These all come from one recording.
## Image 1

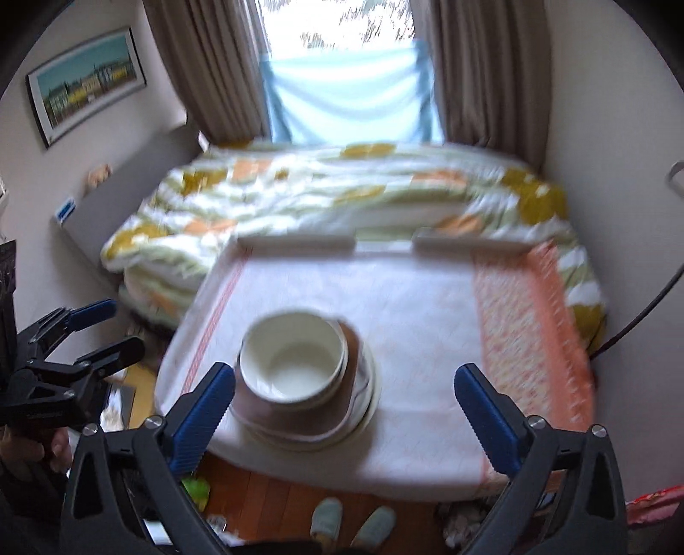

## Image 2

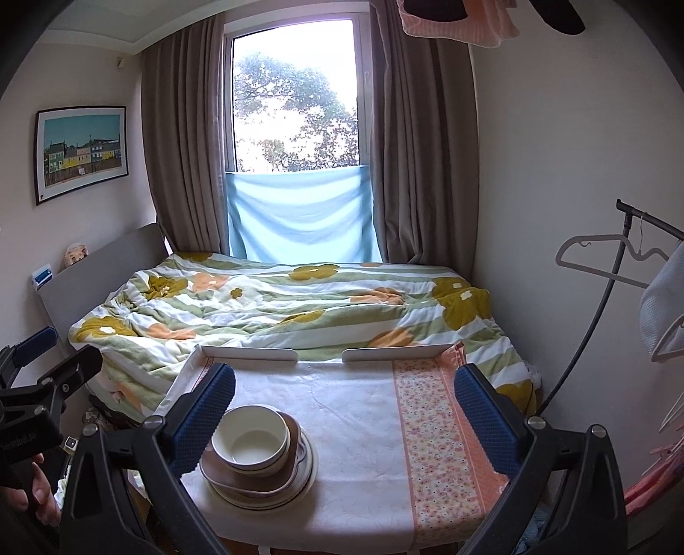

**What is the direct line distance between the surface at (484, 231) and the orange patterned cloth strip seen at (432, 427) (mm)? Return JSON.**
{"answer_mm": 1227}

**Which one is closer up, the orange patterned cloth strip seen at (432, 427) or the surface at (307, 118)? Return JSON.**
{"answer": "orange patterned cloth strip seen at (432, 427)"}

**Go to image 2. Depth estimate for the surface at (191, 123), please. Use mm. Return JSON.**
{"answer_mm": 1186}

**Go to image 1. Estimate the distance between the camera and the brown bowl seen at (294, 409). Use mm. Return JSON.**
{"answer_mm": 243}

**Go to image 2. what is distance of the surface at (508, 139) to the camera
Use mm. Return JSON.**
{"answer_mm": 879}

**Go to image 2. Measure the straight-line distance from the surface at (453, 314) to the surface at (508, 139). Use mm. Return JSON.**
{"answer_mm": 860}

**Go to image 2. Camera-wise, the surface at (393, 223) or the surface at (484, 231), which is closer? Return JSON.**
{"answer": "surface at (484, 231)"}

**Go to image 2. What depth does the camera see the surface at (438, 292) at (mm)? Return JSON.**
{"answer_mm": 1187}

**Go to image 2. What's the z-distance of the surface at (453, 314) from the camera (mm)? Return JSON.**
{"answer_mm": 946}

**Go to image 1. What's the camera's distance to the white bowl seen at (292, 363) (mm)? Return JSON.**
{"answer_mm": 306}

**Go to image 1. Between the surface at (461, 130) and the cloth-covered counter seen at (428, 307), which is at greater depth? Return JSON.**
{"answer": "surface at (461, 130)"}

